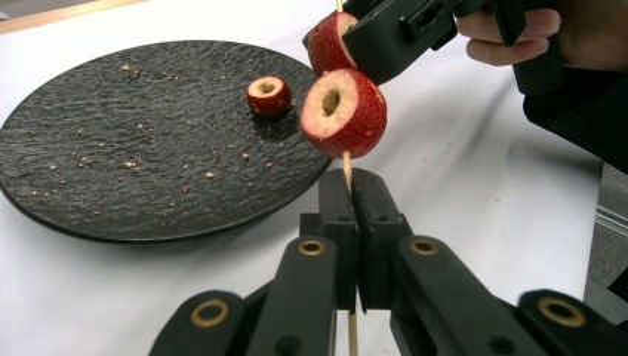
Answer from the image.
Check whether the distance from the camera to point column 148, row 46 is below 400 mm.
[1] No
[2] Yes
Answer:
[2]
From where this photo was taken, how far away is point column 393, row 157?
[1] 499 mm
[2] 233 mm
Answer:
[2]
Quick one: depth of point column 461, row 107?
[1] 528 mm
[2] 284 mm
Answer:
[2]
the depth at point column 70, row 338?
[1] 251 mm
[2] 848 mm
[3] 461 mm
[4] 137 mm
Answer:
[4]
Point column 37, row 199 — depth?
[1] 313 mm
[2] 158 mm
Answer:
[2]
